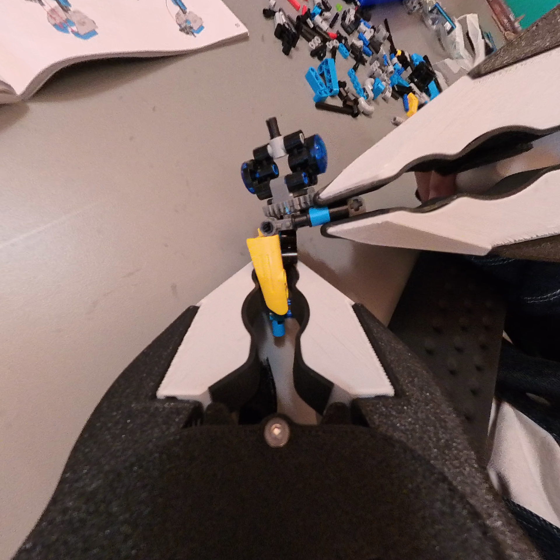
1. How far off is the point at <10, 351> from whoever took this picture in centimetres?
Approximately 9.8 centimetres
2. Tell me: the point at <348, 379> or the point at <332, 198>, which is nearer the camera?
The point at <348, 379>
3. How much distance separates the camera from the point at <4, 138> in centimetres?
Approximately 11.4 centimetres
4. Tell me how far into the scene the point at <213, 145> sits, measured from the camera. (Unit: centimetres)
Approximately 16.5 centimetres
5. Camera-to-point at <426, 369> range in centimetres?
Approximately 6.9 centimetres
